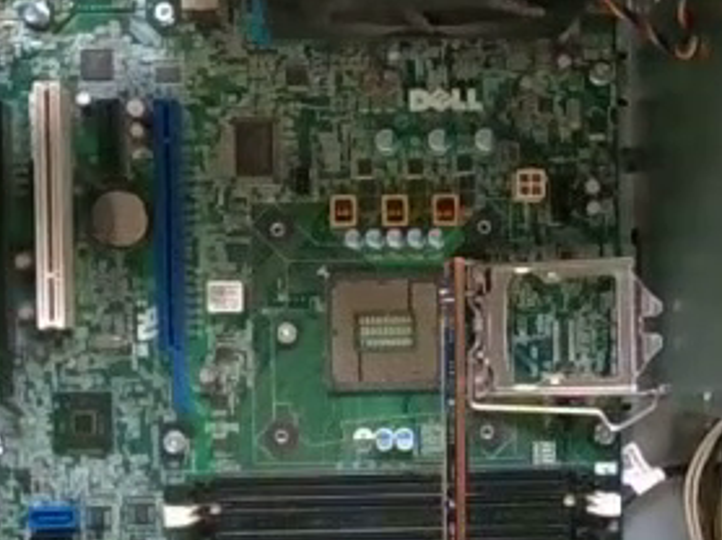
How far from the camera would you say the spot at (510, 273) is? Use meters.
Answer: 0.367
How far is the spot at (520, 349) from me, looking through this camera? Use meters.
Answer: 0.373
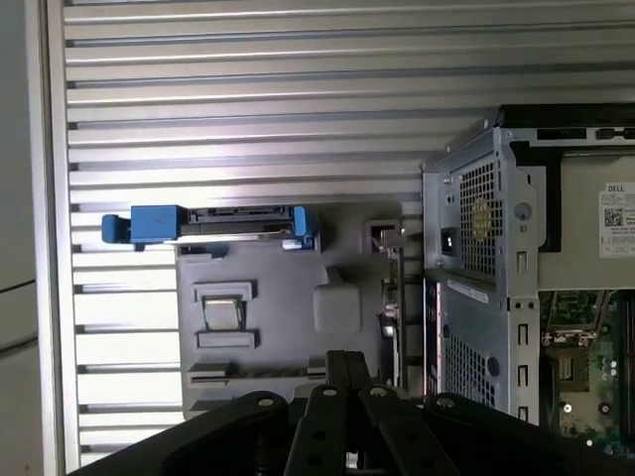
How far from the camera would you say the spot at (429, 64) is? Use meters.
Answer: 0.368
How far is the spot at (389, 314) from me, looking through this camera? Use meters.
Answer: 0.305
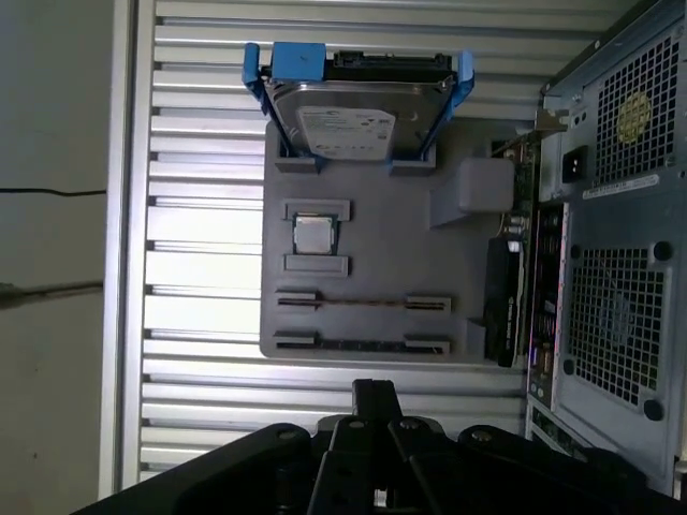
How far from the camera would you say the spot at (186, 220) is? Use meters.
Answer: 0.370
How far is the spot at (567, 159) from me, looking through this camera? Use meters.
Answer: 0.334
